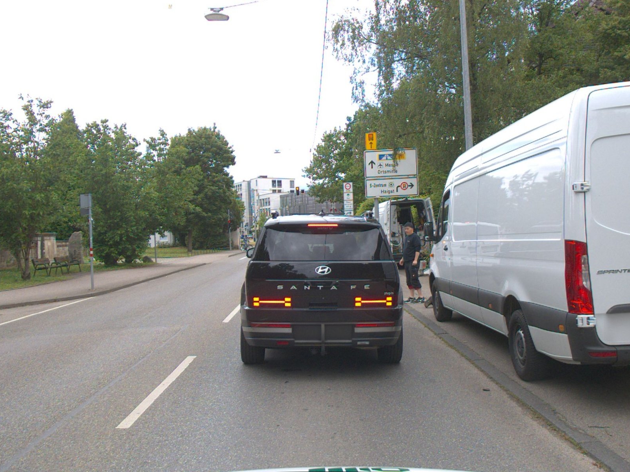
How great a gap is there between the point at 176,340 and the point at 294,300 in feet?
10.3

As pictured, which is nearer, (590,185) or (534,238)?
(590,185)

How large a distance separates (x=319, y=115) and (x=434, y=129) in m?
6.98

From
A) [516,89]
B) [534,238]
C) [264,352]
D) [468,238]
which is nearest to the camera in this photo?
[534,238]

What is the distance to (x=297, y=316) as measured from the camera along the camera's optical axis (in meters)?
6.67

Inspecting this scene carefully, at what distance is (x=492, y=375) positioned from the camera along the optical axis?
268 inches

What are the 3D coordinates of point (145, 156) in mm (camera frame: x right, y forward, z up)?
(-9530, 35902, 4272)

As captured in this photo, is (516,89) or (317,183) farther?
(317,183)

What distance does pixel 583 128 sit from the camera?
5.12m

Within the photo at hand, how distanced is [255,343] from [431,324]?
14.5ft

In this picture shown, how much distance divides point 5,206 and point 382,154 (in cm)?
1364

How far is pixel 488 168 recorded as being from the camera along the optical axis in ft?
25.6

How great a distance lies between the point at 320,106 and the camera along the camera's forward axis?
24708 millimetres

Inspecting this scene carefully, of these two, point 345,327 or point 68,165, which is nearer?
point 345,327

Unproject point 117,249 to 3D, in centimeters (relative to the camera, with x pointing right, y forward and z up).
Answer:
(-1044, 3375, -67)

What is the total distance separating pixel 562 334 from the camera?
5499 millimetres

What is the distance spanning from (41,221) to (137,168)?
424 inches

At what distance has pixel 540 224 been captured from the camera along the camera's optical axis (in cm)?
589

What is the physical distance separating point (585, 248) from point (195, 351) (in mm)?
5160

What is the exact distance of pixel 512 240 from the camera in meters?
6.69

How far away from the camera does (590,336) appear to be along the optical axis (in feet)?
16.6

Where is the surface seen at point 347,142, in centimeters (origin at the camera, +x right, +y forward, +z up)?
(339, 6592, 932)

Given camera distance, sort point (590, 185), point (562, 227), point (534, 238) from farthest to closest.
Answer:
point (534, 238)
point (562, 227)
point (590, 185)
